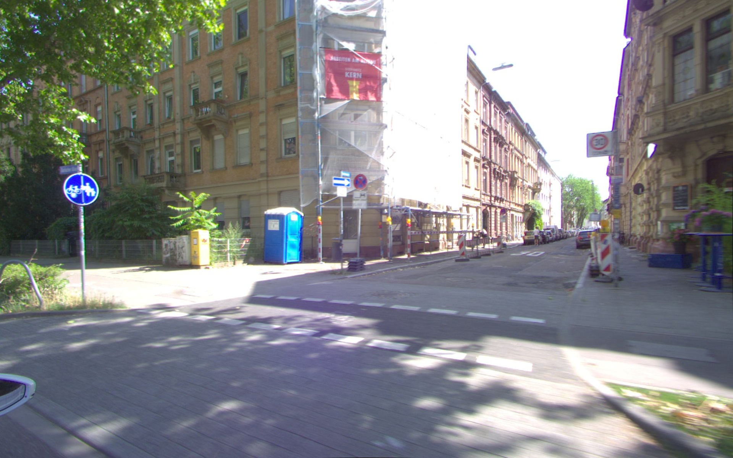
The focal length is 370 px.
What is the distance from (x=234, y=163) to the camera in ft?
72.6

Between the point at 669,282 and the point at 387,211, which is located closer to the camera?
the point at 669,282

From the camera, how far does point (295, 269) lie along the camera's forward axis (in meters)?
13.9

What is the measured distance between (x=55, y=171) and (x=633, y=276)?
32.8 m

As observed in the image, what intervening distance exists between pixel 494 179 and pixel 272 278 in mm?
34147

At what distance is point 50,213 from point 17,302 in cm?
2335

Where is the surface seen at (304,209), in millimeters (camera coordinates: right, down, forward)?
(-3182, -1307, 19114)

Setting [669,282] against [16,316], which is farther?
[669,282]

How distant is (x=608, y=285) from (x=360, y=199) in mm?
8225

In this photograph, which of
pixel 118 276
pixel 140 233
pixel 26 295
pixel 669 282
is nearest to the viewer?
pixel 26 295

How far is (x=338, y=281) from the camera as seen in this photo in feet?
37.1

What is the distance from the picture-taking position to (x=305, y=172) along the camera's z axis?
16303 mm

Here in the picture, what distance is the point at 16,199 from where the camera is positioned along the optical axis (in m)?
23.3

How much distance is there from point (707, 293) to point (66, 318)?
493 inches

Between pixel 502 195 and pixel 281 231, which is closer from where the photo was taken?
pixel 281 231

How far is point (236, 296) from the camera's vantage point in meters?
8.61

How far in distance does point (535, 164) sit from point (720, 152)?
2331 inches

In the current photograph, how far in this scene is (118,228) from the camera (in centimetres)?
1697

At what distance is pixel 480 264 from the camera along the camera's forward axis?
17086 millimetres

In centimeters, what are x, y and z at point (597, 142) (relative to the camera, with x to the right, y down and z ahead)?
(570, -222, 925)

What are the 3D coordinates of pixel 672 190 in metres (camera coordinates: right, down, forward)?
(10.66, -1.54, 13.08)

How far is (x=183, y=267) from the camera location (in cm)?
1383

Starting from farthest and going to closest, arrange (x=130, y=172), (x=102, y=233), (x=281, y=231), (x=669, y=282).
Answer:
(x=130, y=172) > (x=102, y=233) > (x=281, y=231) > (x=669, y=282)
